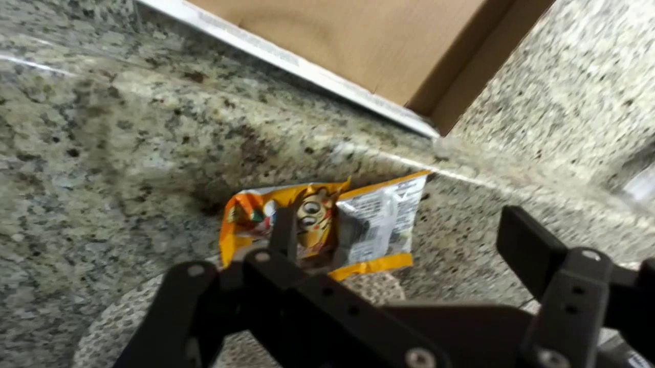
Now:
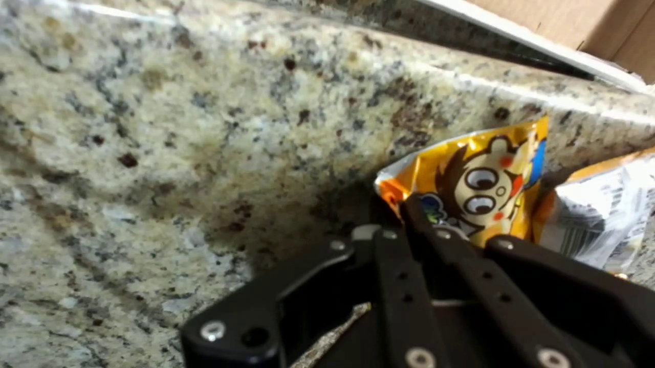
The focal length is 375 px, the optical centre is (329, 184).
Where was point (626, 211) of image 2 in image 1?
[384, 215]
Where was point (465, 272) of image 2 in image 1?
on the gripper
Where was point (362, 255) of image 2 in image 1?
on the gripper
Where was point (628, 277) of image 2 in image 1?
[415, 259]
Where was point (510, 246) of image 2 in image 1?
on the gripper
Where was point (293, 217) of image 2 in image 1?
[178, 197]
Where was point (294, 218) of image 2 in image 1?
[179, 198]
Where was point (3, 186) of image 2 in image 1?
out of view
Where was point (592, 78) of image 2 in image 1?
[410, 126]
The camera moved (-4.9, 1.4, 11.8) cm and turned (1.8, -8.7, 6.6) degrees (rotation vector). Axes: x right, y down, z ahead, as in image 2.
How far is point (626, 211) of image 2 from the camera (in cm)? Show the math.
In image 1: (384, 215)
Lens distortion: small
Without the rotation = (384, 215) rotated by (-1.8, 8.7, -6.6) degrees = (448, 218)
Disparity in x = 448 - 626 = -178 px
Pixels from centre = 448 - 329 = 119 px
Depth = (focal length * move right - pixels from centre * move ahead) / disparity = (375 * (-4.9) - 119 * 11.8) / (-178) = (-1837.5 - 1404.2) / (-178) = -3241.7 / (-178) = 18.2 cm
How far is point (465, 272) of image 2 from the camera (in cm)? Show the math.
In image 1: it moves with the camera, so can't triangulate
Depth ≈ 10.0 cm
